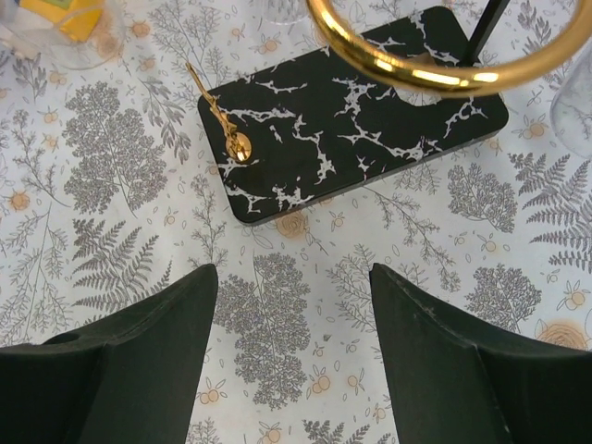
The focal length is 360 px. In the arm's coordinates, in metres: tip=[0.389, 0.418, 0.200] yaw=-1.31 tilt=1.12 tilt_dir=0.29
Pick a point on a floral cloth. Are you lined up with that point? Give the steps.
Floral cloth: at (114, 203)
Where the gripper would land if it went straight down: (309, 296)
Gap right in the image ≈ -0.191 m
Gap up in the image ≈ 0.088 m
Image right, in the arm's axes = (cos(yaw), sin(yaw)) = (cos(-1.31), sin(-1.31)) = (0.258, -0.966)
Image up, in the arm's axes = (-sin(yaw), cos(yaw)) = (0.966, 0.258)
Move = gap right * image right + gap up * image up = -0.191 * (0.258, -0.966) + 0.088 * (0.966, 0.258) = (0.036, 0.207) m
Target = tip + move = (0.389, 0.418) + (0.036, 0.207) = (0.425, 0.625) m
Length of the move = sqrt(0.036^2 + 0.207^2) = 0.210 m
Lined up (within 0.02 m)? 0.210 >= 0.02, so no
